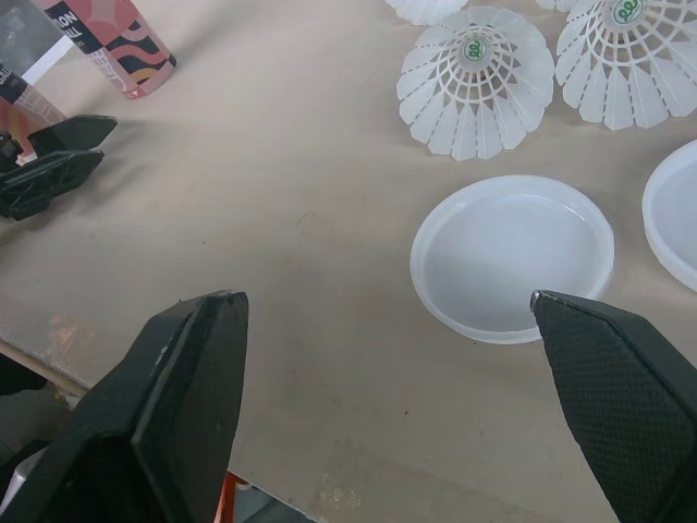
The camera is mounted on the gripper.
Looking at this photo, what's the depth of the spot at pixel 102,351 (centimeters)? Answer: ~21.0 centimeters
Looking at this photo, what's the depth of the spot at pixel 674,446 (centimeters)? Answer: ~5.9 centimeters
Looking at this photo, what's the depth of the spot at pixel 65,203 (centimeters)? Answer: ~32.4 centimeters
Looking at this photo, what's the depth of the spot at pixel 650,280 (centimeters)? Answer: ~12.5 centimeters
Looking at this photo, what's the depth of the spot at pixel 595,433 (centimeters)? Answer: ~7.7 centimeters
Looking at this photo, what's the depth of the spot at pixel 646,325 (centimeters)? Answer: ~7.2 centimeters
